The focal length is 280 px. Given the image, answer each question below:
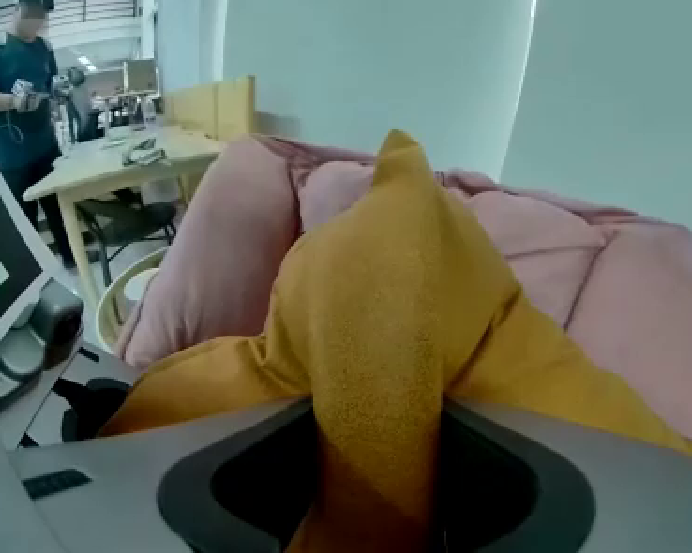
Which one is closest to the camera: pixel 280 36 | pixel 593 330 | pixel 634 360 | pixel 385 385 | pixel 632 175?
pixel 385 385

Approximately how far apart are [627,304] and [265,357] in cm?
33.8

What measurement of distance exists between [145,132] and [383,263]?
188.2 cm

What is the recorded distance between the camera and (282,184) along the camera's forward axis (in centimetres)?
36.5

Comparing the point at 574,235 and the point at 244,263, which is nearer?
the point at 574,235

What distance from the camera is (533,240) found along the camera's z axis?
10.41 inches

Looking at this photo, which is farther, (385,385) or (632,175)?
(632,175)

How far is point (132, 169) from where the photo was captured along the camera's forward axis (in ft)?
2.539

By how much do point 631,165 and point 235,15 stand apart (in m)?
1.809

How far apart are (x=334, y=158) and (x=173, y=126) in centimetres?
184.1

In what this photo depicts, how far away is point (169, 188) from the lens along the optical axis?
186.6cm

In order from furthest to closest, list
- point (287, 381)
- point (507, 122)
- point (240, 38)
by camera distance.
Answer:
point (240, 38), point (507, 122), point (287, 381)

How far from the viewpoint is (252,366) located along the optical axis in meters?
0.127

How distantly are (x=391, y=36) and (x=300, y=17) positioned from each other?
47.0cm

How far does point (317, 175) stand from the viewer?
35.7cm

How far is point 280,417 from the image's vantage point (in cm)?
8.7

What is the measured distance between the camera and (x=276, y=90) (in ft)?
3.556

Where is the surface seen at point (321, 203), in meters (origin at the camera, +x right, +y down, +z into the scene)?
(-0.031, -0.089, 0.343)

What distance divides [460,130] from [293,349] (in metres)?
0.684

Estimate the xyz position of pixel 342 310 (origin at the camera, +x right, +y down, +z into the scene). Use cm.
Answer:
(-0.1, 1.2, 10.1)

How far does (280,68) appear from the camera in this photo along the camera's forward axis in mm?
1011

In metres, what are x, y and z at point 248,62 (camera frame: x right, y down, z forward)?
(-0.517, -1.038, 1.167)

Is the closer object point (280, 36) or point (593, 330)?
point (593, 330)
